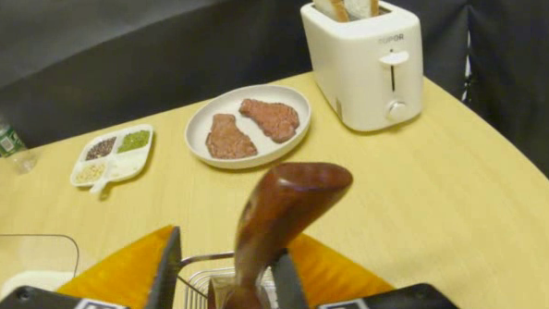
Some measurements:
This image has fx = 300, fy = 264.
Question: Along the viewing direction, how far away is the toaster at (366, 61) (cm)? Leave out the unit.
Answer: 32.9

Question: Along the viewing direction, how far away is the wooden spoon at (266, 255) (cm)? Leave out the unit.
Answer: 11.6

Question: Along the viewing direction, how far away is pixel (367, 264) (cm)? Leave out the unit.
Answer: 26.2

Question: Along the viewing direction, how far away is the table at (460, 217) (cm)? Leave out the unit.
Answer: 27.0

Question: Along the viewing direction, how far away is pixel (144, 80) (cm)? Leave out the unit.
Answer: 60.1

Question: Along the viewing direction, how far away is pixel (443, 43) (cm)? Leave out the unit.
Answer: 73.0

